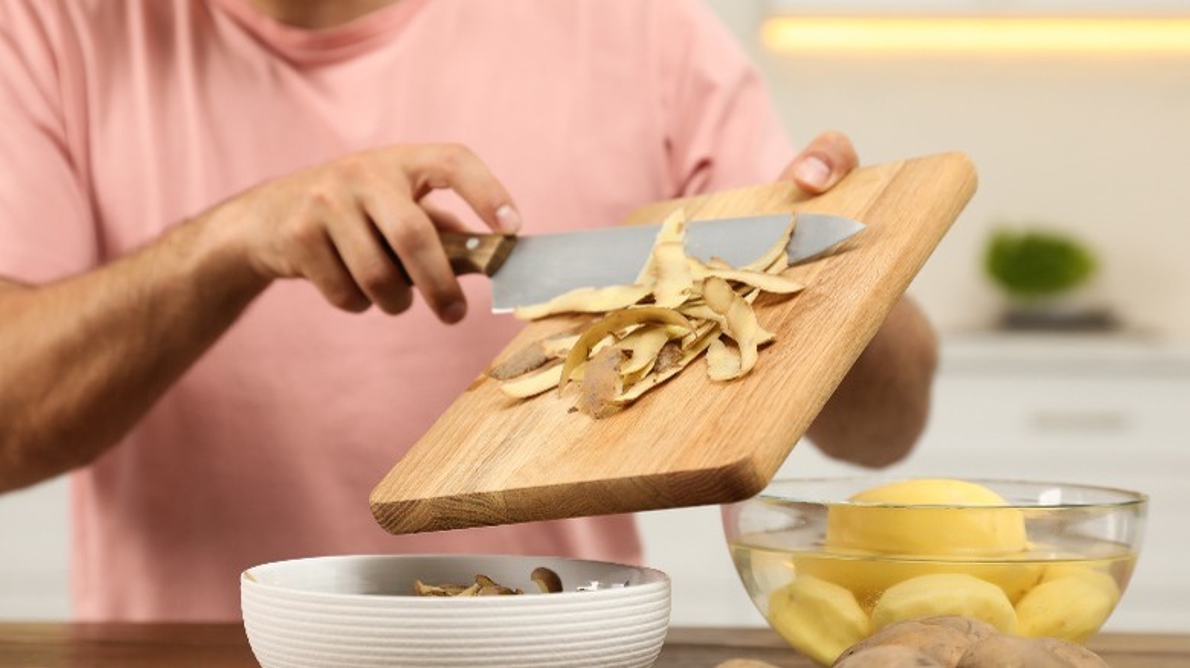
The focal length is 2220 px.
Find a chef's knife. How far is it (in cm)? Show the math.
Pixel: (626, 253)
Endpoints: (455, 272), (861, 226)
Size in the image = √((861 - 455)² + (272 - 226)²) = 409 px
Physical size ≈ 23.8 cm
Distance from the camera = focal length · physical size / size in the image = 2220 · 23.8 / 409 = 129.2 cm
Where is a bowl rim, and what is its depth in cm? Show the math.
Pixel: (453, 601)
Endpoints: (240, 580), (670, 586)
Size in the image = √((670 - 240)² + (586 - 580)²) = 430 px
Physical size ≈ 20.2 cm
Distance from the camera = focal length · physical size / size in the image = 2220 · 20.2 / 430 = 104.3 cm
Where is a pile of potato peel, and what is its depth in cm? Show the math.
Pixel: (650, 325)
Endpoints: (501, 386), (784, 276)
Size in the image = √((784 - 501)² + (386 - 276)²) = 304 px
Physical size ≈ 15.7 cm
Distance from the camera = focal length · physical size / size in the image = 2220 · 15.7 / 304 = 114.7 cm
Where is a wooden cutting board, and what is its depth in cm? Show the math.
Pixel: (687, 409)
Endpoints: (394, 533), (975, 180)
Size in the image = √((975 - 394)² + (533 - 180)²) = 680 px
Physical size ≈ 33.2 cm
Distance from the camera = focal length · physical size / size in the image = 2220 · 33.2 / 680 = 108.4 cm
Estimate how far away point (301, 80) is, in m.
1.636
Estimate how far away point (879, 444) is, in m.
1.624
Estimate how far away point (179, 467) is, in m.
1.594
